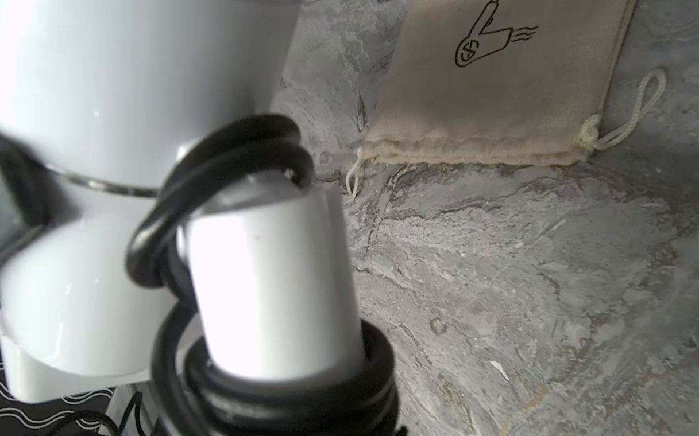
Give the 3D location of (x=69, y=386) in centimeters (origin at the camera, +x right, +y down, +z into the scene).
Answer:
(-7.9, 4.4, 10.1)

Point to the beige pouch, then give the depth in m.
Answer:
[525,45], 0.314 m

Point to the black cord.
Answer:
(285,414)

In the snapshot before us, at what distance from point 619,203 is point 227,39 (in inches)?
10.00

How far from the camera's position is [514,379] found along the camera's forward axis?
0.243 m

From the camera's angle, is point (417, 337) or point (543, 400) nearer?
point (543, 400)

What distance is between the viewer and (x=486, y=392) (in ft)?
0.824

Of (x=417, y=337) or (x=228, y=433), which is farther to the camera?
(x=417, y=337)

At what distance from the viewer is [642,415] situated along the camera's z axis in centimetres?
20.0

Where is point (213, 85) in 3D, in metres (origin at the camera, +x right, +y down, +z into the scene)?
(-0.024, -0.022, 0.069)

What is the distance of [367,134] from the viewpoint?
39.8cm

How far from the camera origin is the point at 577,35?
0.919ft

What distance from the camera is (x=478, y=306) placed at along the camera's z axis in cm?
27.5

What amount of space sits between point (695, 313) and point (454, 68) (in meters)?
0.239

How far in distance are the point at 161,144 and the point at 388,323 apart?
276 mm

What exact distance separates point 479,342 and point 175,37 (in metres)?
0.258

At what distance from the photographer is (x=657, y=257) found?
0.221 meters

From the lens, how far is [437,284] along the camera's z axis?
0.303 meters

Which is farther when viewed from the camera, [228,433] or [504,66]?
[504,66]
